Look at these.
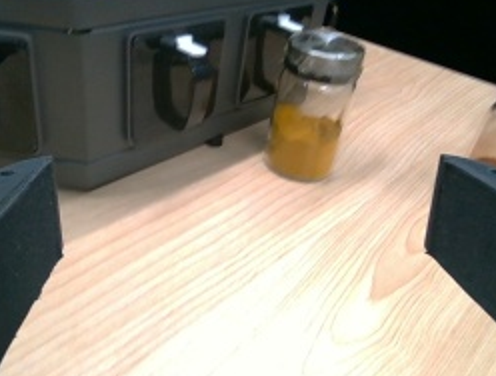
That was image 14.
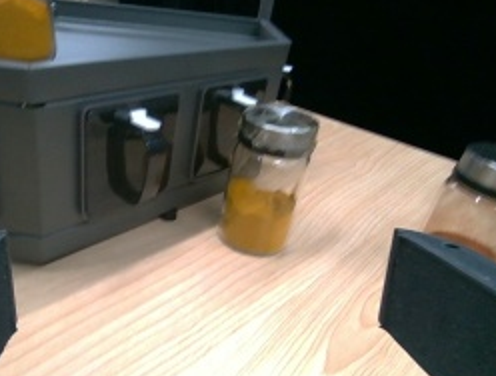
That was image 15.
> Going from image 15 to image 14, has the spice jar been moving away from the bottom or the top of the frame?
the bottom
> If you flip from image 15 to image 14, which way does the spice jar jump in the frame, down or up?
up
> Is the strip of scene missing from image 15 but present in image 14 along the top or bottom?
bottom
